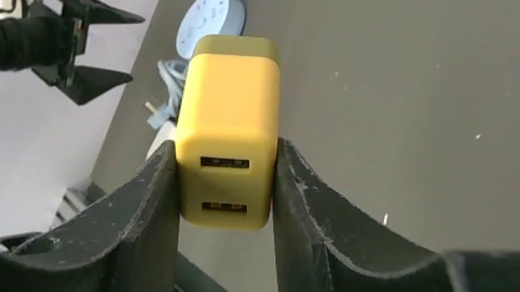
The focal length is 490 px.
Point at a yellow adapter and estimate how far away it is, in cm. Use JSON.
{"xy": [228, 122], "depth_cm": 12.7}
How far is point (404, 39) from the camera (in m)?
0.407
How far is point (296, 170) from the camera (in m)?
0.116
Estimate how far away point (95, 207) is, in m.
0.093
